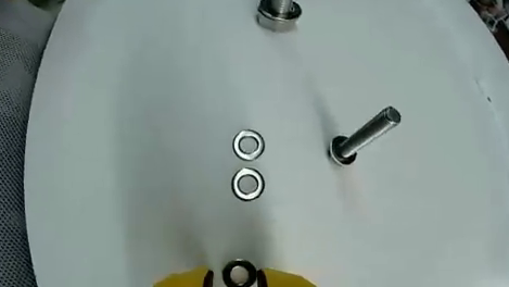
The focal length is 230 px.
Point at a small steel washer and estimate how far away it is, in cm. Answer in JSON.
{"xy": [247, 134], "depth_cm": 14.4}
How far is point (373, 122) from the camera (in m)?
0.093
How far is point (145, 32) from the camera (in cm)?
16.9
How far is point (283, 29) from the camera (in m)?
0.163
